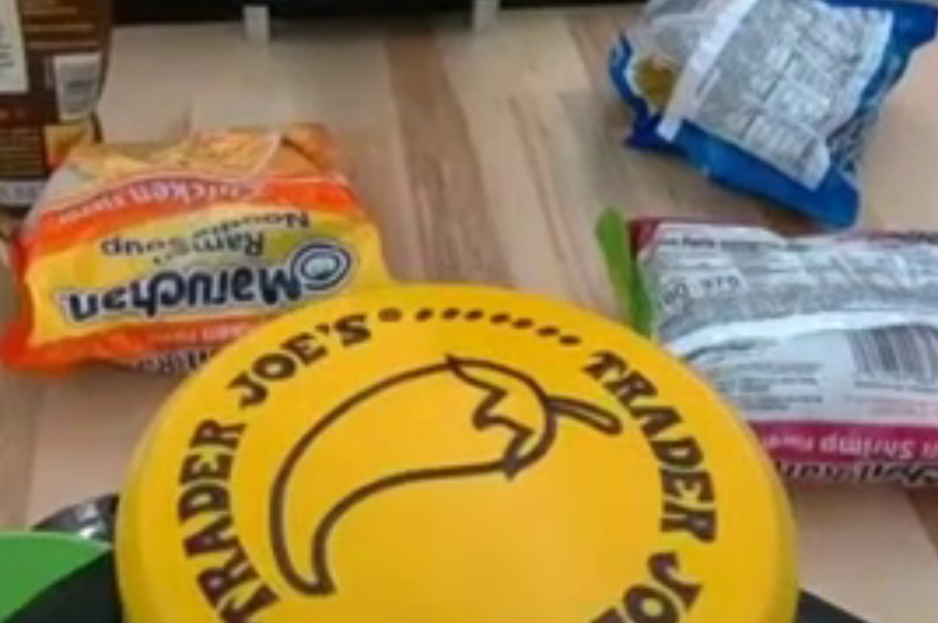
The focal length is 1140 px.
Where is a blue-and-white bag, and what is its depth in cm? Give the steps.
Pixel: (747, 61)
Edges: (635, 22), (876, 115)
Span in pixels = √((876 − 635)² + (115 − 22)²) = 258 px
Real span ≈ 9.9 cm
Distance = focal length × real span ÷ span in pixels = 1140 × 9.9 ÷ 258 = 43.7 cm
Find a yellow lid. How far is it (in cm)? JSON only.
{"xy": [449, 586], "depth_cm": 7.4}
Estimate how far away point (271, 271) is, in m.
0.38
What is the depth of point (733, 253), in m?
0.36
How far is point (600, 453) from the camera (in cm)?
8.2
